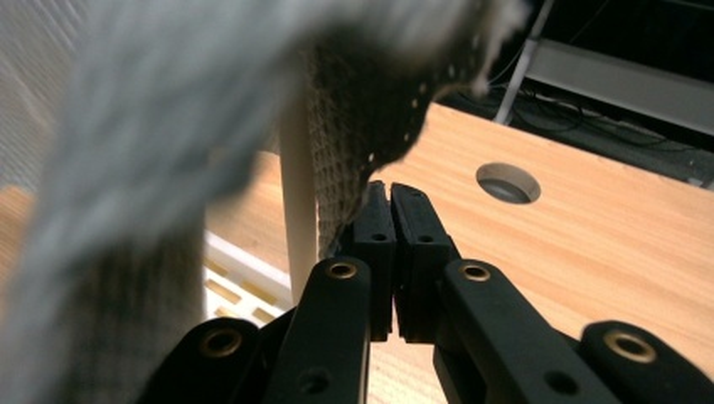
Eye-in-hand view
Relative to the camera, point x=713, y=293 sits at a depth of 0.22 m.
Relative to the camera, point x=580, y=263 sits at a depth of 0.23 m.
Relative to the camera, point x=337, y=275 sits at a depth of 0.07 m.
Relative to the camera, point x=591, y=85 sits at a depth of 1.29 m.
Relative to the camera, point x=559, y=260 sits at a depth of 0.23 m.
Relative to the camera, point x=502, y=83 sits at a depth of 1.71 m.
